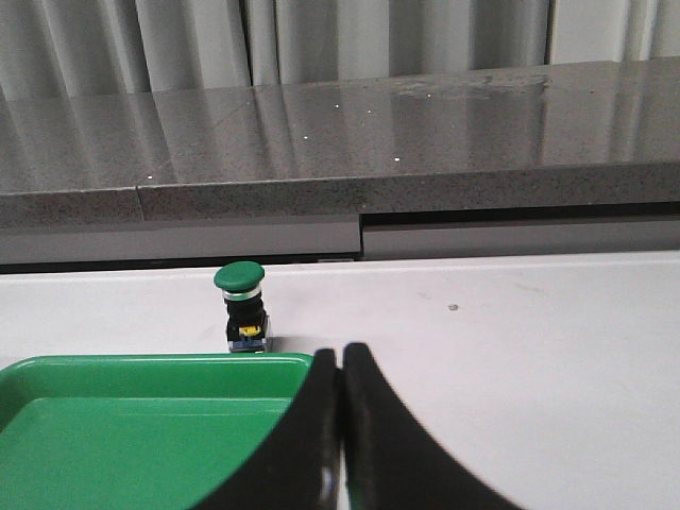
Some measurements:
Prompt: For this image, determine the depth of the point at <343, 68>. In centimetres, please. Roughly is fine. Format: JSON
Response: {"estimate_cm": 114}

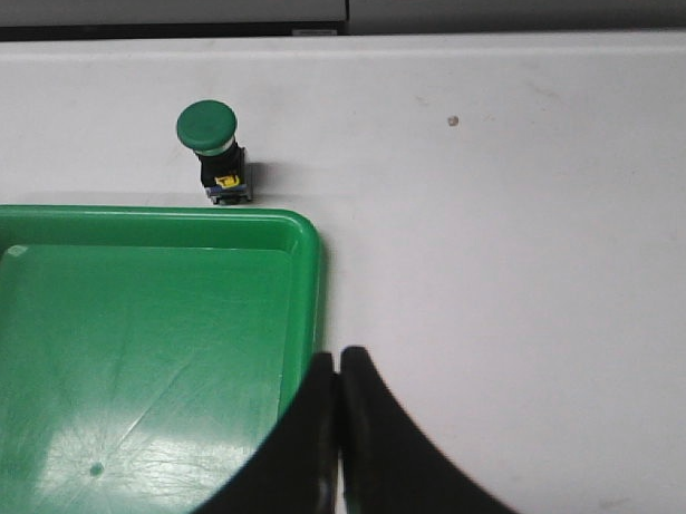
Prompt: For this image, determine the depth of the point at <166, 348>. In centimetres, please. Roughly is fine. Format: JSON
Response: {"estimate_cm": 36}

